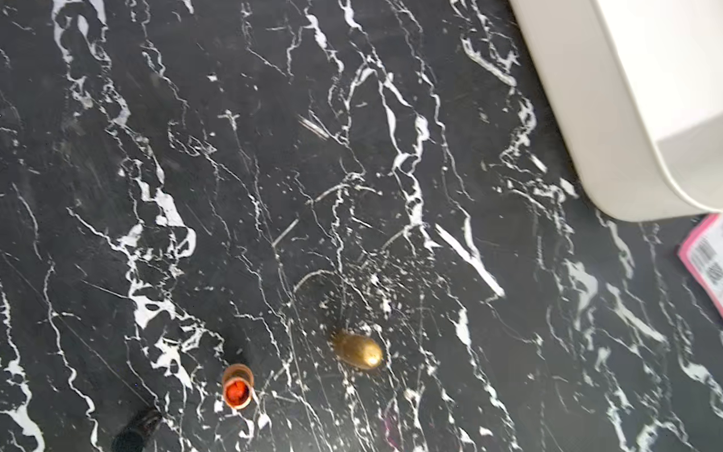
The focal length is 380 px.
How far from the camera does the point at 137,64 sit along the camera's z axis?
0.28 metres

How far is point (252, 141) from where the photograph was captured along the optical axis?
0.974 feet

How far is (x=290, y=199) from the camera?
29.8cm

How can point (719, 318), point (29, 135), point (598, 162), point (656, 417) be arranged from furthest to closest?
point (719, 318), point (656, 417), point (598, 162), point (29, 135)

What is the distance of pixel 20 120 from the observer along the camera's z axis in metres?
0.25

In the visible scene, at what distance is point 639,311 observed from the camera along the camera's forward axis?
378mm

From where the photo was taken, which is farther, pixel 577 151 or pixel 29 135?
pixel 577 151

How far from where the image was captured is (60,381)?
0.23 meters

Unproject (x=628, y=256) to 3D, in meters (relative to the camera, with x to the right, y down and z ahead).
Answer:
(0.242, 0.029, 0.385)

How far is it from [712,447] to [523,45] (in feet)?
1.26

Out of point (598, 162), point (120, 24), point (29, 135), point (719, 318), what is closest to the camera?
point (29, 135)

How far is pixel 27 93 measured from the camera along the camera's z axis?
0.25 m

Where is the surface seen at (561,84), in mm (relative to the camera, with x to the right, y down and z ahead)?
(157, -105, 342)

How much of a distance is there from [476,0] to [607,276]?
0.26 meters

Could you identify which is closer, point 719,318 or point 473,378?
point 473,378

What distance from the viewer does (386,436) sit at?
287mm

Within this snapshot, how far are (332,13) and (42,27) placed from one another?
8.71 inches

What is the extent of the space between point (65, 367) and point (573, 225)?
42.4cm

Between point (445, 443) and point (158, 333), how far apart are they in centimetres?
23.3

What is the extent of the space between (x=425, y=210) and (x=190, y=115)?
200 millimetres

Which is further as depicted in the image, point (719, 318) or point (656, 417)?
point (719, 318)

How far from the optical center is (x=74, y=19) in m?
0.27

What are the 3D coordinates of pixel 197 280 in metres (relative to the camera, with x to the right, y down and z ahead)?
(-0.122, 0.038, 0.265)
